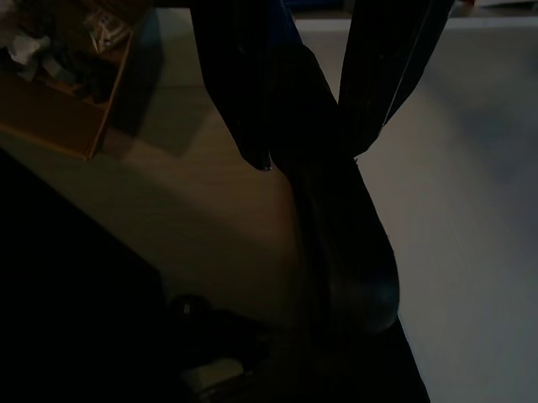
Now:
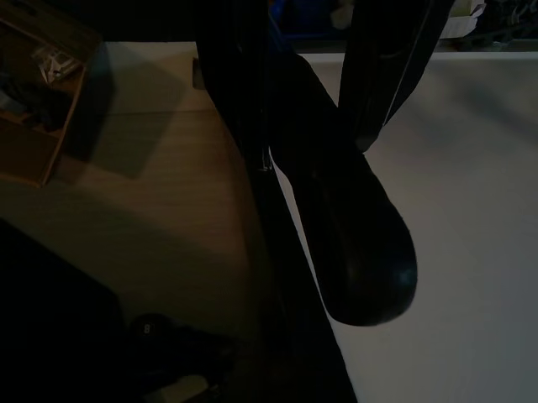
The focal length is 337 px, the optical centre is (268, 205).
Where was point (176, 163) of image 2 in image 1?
[224, 142]
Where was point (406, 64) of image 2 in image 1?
on the gripper
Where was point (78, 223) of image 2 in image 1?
[124, 199]
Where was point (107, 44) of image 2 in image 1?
[157, 11]
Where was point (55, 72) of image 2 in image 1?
[105, 41]
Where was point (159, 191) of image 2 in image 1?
[204, 170]
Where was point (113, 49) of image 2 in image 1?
[163, 16]
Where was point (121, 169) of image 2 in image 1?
[168, 145]
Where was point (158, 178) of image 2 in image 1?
[204, 157]
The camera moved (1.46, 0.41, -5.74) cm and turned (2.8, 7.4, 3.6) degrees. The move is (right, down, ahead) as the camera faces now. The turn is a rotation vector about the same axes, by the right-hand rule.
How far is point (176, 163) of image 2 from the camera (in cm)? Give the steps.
In image 1: (224, 142)
Lens distortion: small
Without the rotation = (224, 142) rotated by (-2.8, -7.4, -3.6) degrees = (176, 162)
Disparity in y = 162 - 163 = -1 px, too small to triangulate
Estimated depth ~ 83.8 cm
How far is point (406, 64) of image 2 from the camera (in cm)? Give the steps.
In image 1: it moves with the camera, so can't triangulate
Estimated depth ~ 7.2 cm
